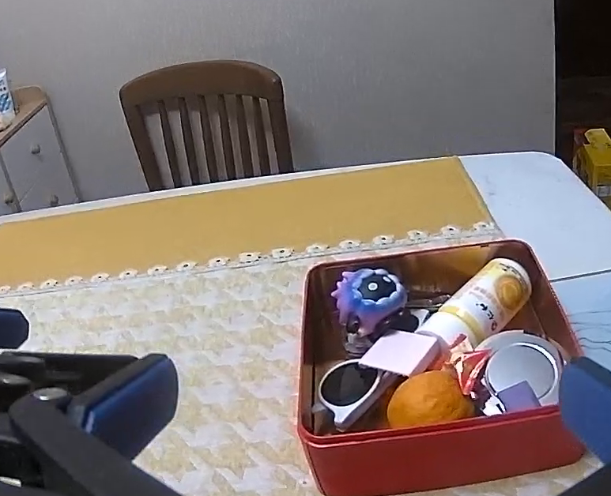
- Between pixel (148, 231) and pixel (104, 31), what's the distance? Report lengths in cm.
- Just about 81.1 cm.
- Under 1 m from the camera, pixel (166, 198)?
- Yes
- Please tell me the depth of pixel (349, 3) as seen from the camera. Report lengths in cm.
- 125.4 cm from the camera.
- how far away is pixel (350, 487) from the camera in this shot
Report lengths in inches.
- I'd say 13.4 in.
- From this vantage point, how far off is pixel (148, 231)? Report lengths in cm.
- Pixel (148, 231) sits about 69.7 cm away.
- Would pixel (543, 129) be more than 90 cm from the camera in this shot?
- Yes
